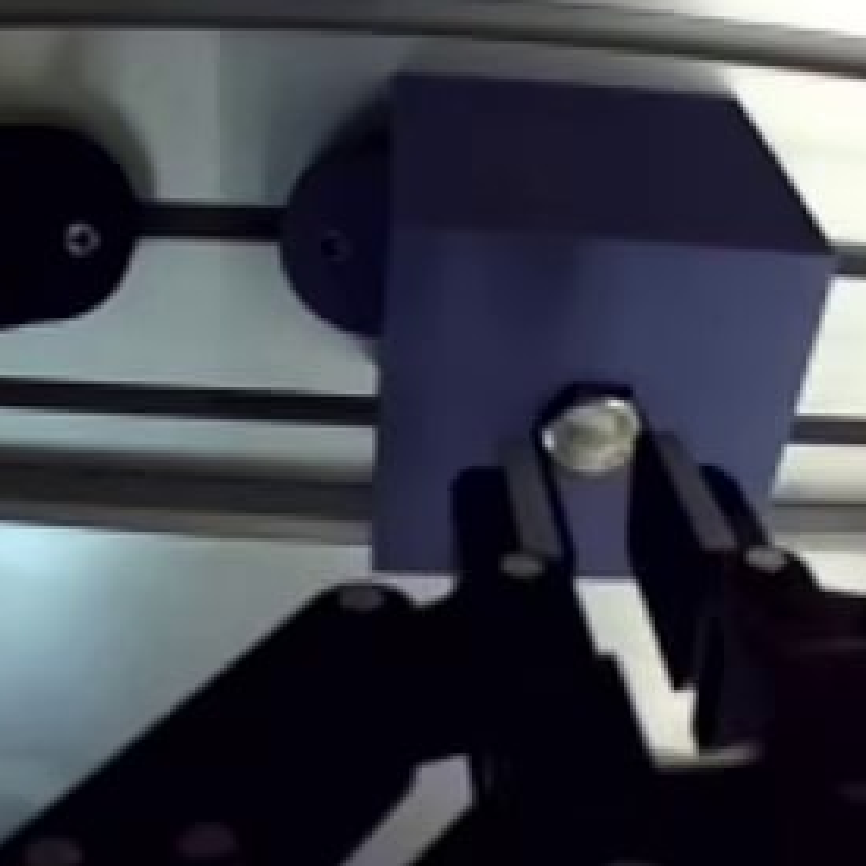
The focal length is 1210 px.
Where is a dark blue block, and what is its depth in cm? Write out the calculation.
Pixel: (609, 256)
Opposite edges: (386, 321), (810, 343)
Size in pixels = √((810 − 386)² + (343 − 321)²) = 425 px
Real size ≈ 7.3 cm
Depth = focal length × real size / size in pixels = 1210 × 7.3 / 425 = 20.8 cm
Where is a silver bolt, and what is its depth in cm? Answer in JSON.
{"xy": [587, 436], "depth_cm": 20.8}
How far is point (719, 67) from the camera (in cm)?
24.4
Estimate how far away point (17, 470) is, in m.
0.308
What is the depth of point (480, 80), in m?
0.244
